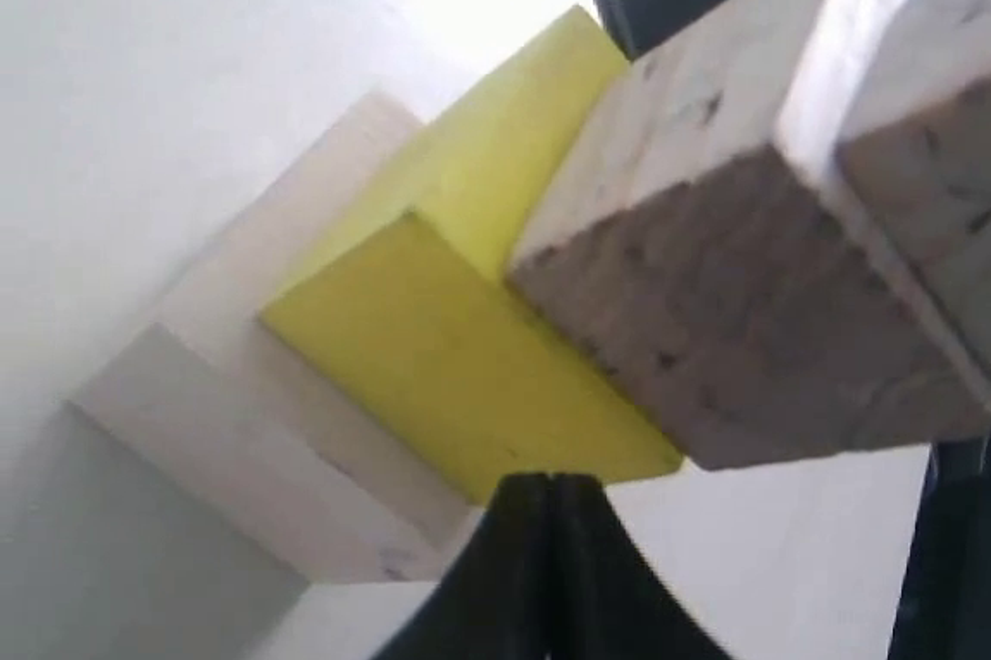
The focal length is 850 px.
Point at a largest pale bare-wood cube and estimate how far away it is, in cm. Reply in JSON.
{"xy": [698, 247], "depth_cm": 10.5}
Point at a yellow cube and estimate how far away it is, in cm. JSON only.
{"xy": [397, 305], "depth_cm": 13.9}
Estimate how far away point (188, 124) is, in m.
0.243
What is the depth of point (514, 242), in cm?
12.9
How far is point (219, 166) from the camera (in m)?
0.246
